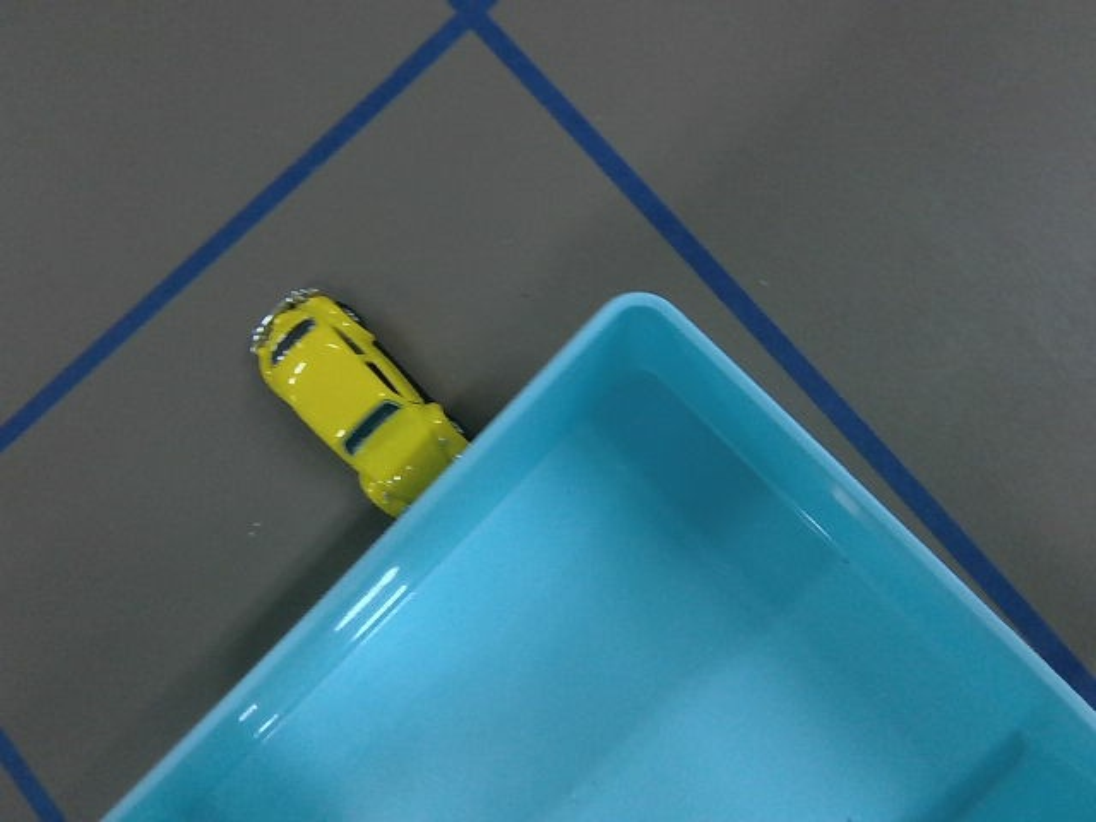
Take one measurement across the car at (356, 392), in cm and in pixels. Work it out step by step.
Physical span ≈ 4.2 cm
Edges: (314, 431), (391, 360)
Apparent span = sqrt((391 - 314)^2 + (431 - 360)^2) = 105 px
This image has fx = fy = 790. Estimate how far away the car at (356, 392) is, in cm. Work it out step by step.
Distance from the camera = focal length * physical span / apparent span = 790 * 4.2 / 105 = 31.6 cm
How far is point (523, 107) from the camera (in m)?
0.359
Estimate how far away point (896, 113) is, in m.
0.341
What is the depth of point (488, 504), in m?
0.331
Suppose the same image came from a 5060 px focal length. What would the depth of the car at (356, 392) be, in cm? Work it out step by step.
Distance from the camera = focal length * physical span / apparent span = 5060 * 4.2 / 105 = 202.4 cm
